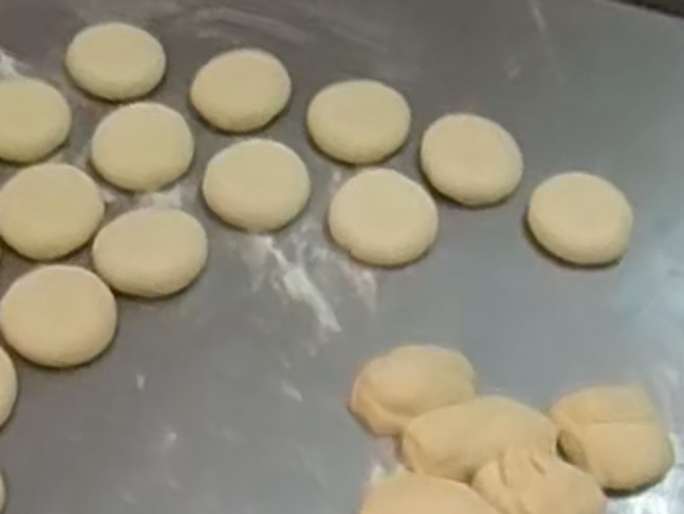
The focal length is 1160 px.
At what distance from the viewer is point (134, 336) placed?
0.67 meters

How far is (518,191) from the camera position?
2.515ft

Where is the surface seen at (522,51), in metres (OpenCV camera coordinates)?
(0.129, -0.147, 0.850)

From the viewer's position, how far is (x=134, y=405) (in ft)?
2.12

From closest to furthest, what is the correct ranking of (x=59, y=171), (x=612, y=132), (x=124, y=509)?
1. (x=124, y=509)
2. (x=59, y=171)
3. (x=612, y=132)

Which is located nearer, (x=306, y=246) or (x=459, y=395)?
(x=459, y=395)

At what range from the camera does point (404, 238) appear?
724 mm

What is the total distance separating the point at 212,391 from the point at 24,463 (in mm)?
113

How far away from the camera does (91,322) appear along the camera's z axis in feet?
2.19

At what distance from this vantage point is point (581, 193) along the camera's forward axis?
0.73m

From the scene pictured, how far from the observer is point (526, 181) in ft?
2.54

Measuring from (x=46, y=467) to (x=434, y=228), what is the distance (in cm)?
28.2

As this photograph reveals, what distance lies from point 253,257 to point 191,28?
8.64 inches

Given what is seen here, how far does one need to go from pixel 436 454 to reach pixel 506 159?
0.770 ft

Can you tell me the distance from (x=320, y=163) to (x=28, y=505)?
29.9 centimetres

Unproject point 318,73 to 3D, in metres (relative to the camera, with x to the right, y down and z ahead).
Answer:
(-0.017, -0.129, 0.820)

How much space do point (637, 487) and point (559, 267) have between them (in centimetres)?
15.9

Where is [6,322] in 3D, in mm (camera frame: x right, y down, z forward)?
(-194, 38, 655)

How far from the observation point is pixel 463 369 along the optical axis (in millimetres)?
649

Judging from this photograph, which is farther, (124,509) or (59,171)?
(59,171)

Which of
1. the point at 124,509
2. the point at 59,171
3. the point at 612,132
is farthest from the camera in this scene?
the point at 612,132

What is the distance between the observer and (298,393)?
66.3cm
